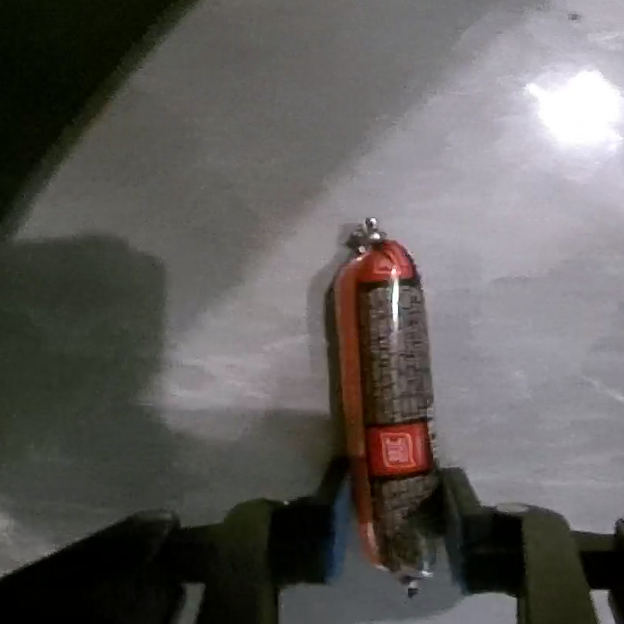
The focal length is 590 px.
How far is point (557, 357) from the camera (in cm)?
12.9
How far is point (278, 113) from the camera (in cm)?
12.1
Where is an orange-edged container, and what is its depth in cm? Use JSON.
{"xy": [379, 304], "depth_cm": 11.7}
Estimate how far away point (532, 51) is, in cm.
12.0
